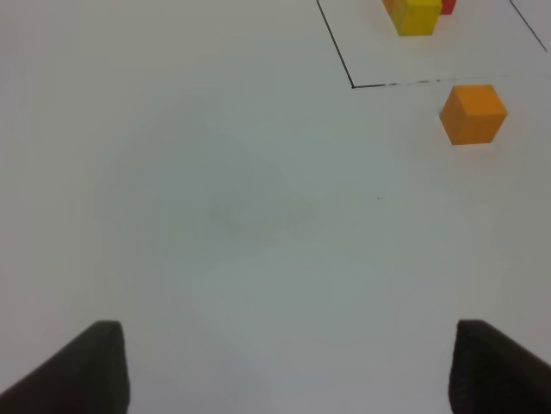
Operator: Report the depth value at the yellow cube seen at (x=414, y=16). No need to be exact.
Robot: Roughly 23 inches.
Operator: how wide would u say the orange block seen at (x=473, y=116) is
No need to be exact.
Robot: Roughly 2 inches.
Operator: How distant is the orange block seen at (x=473, y=116) from the yellow cube seen at (x=414, y=16)? No need to be exact.
Robot: Straight line: 7 inches.
